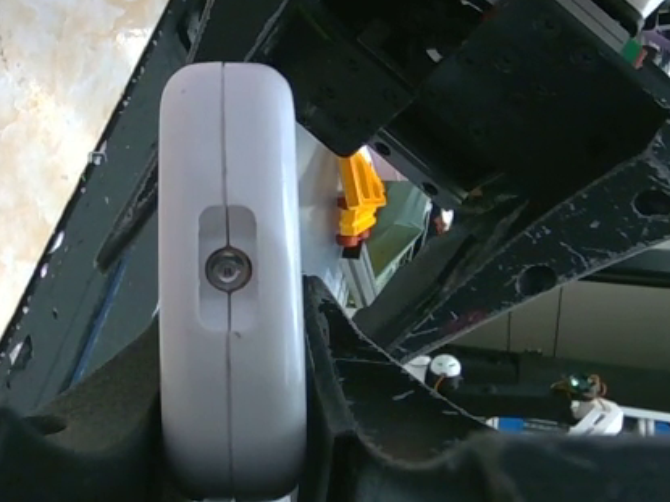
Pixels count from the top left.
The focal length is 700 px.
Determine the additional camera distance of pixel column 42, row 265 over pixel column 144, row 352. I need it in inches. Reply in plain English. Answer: 10.4 inches.
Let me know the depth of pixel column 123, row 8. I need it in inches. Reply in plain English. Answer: Roughly 16.3 inches.
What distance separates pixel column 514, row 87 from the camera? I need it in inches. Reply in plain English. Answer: 6.6 inches from the camera.
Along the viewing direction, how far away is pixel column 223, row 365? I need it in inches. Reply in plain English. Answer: About 3.1 inches from the camera.
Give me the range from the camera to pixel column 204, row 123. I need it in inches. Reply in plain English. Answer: Maybe 3.1 inches.
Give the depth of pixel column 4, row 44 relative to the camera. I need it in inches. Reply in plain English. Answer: About 12.5 inches.
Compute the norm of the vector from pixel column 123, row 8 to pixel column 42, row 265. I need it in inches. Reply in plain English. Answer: My estimate is 6.6 inches.
